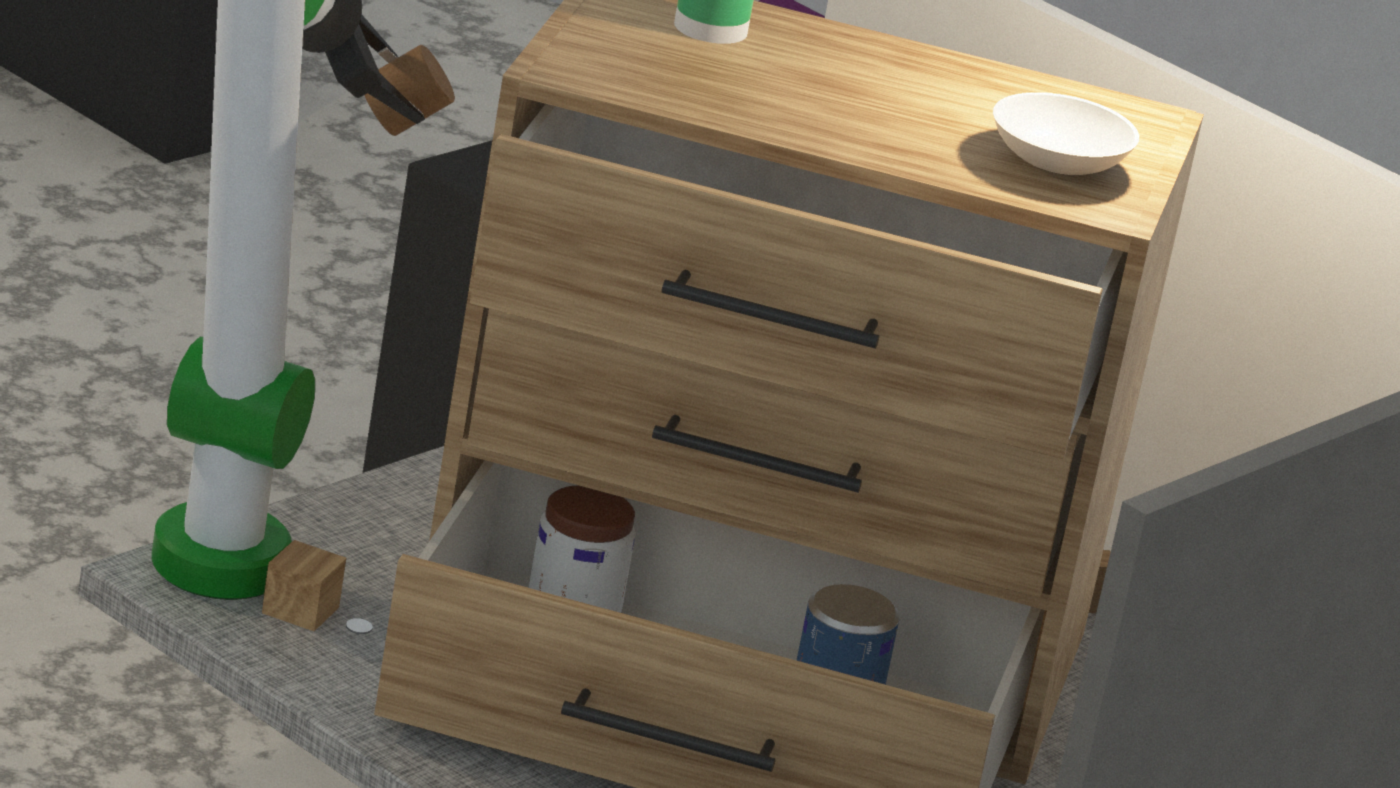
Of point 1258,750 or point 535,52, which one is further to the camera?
point 535,52

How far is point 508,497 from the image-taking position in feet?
12.95

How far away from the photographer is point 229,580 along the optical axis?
3.88 meters

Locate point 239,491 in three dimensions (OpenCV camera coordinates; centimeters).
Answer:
(-37.3, 7.9, 387.0)

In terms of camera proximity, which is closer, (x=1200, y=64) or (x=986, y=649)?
(x=986, y=649)

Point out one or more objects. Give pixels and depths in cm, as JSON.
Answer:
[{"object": "cylinder", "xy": [415, 87], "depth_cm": 401.9}, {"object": "bowl", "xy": [1064, 132], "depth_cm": 375.8}]

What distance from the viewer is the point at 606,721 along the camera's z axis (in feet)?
11.97

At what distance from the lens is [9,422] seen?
5787 millimetres

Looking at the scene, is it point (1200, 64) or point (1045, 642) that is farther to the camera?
point (1200, 64)

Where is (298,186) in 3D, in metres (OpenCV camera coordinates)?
(-0.548, -0.283, 6.516)

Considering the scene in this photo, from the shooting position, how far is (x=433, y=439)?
205.21 inches

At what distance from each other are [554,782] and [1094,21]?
3.41m

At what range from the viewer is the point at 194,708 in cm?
527.3

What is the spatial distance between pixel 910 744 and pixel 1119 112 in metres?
0.56

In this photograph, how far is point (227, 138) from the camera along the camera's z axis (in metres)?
3.68

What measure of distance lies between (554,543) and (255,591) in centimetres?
25.3

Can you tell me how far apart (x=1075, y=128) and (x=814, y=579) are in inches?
17.32

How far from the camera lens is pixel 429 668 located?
371.0 cm
